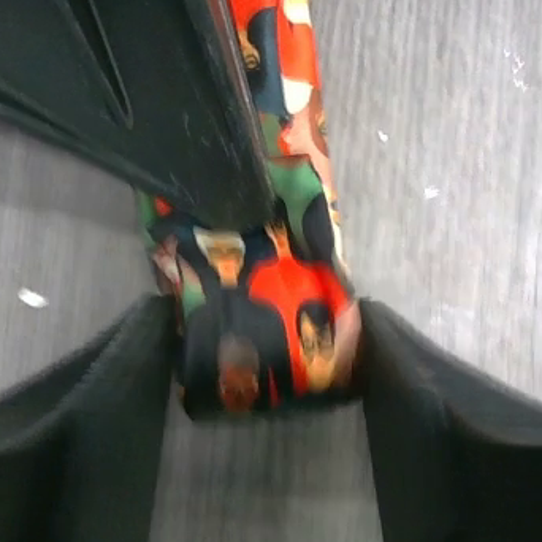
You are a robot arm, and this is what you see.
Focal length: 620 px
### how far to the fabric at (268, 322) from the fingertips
20 millimeters

